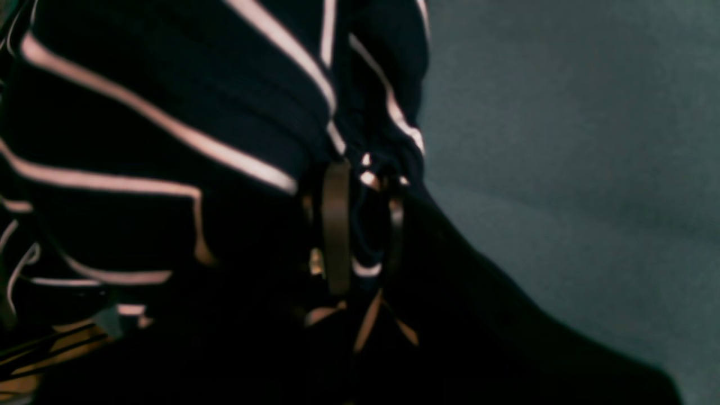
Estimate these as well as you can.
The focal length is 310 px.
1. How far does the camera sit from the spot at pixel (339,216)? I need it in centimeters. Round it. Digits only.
9
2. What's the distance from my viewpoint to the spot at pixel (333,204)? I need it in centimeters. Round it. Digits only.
9
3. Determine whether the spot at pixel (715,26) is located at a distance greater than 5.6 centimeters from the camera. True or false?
True.
